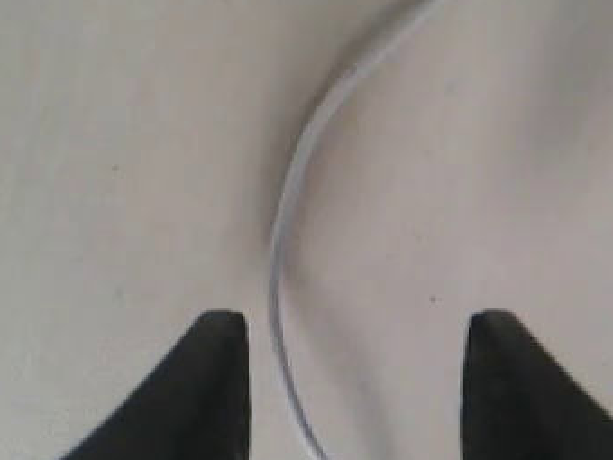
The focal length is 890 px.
**Compute the norm of the vector from the surface at (x=356, y=312) to the surface at (x=386, y=157). (Unit: cm) No need to be exact.**
3 cm.

**What's the distance to the surface at (x=356, y=312) from the camera position? (Unit: cm) No need to be exact.**
16 cm.

**Estimate depth: the surface at (x=386, y=157). (Unit: cm) No need to be exact.**
15 cm.

